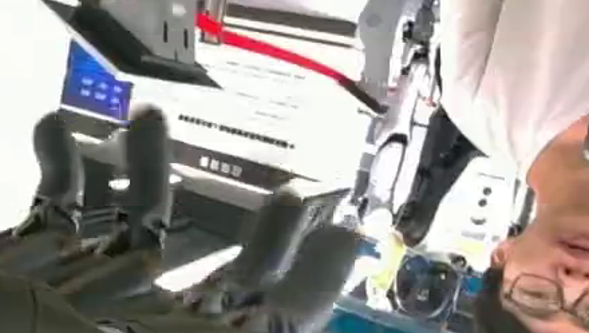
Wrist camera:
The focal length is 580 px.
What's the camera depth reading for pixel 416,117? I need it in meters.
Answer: roughly 1.98 metres
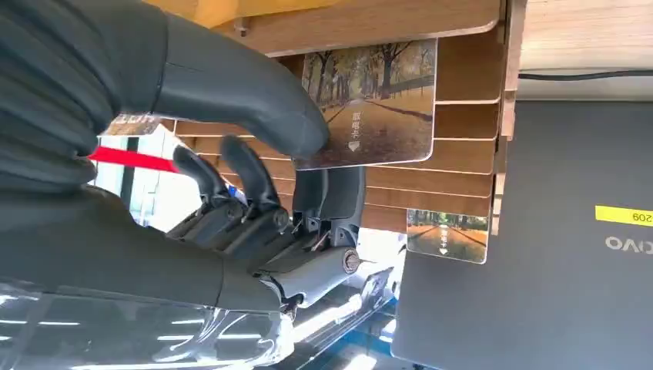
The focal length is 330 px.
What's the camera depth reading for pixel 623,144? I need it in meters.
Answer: roughly 0.28 metres
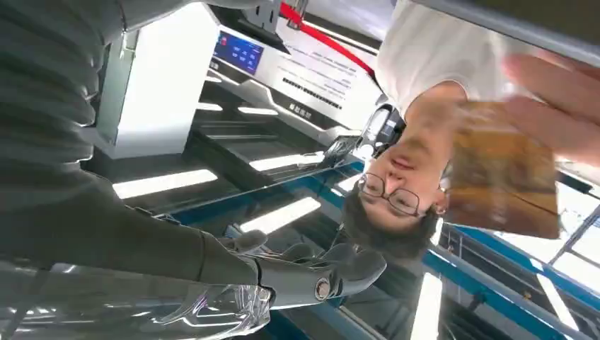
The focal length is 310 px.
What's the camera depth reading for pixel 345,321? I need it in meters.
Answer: roughly 2.19 metres
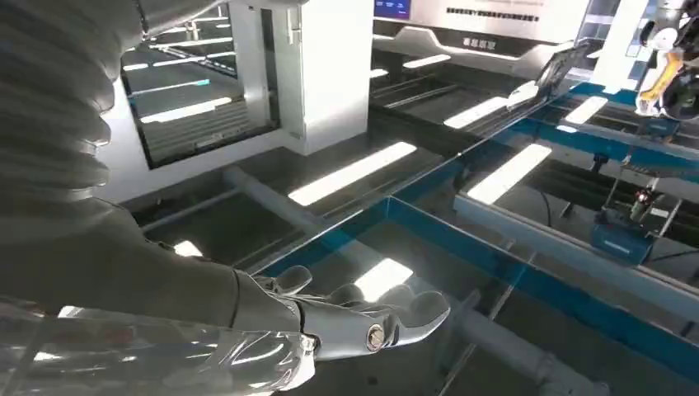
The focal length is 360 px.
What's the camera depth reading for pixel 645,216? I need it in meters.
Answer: roughly 1.74 metres
